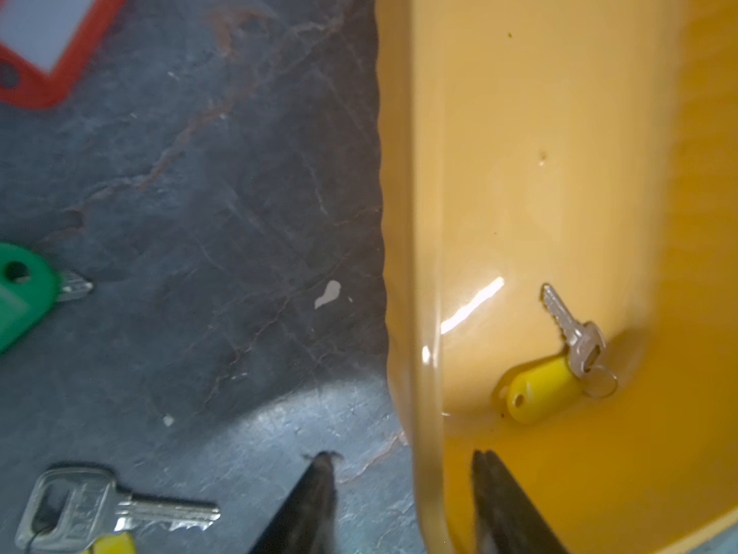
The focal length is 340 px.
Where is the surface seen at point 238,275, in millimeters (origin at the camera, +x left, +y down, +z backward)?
(43, 0, -118)

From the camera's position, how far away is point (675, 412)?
13.4cm

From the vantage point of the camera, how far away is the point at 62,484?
116mm

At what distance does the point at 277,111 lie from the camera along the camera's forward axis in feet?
0.369

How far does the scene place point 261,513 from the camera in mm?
135

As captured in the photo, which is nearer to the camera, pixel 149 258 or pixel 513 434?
pixel 149 258

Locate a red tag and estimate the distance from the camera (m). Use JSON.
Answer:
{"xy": [40, 28], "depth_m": 0.096}

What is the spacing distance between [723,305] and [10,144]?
252mm

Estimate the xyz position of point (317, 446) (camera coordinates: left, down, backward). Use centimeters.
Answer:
(1.9, 6.1, -13.6)

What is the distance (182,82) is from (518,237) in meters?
0.126

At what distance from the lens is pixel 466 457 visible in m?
0.132

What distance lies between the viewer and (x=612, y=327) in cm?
15.6

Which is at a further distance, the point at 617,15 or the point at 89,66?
the point at 617,15

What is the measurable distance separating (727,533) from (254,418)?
0.337 m

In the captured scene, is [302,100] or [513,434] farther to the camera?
[513,434]

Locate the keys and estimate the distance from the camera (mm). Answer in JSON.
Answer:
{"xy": [573, 333], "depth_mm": 150}

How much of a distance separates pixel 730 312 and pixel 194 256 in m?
0.210

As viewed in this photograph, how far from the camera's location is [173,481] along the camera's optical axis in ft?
0.410

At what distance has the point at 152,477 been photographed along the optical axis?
123mm
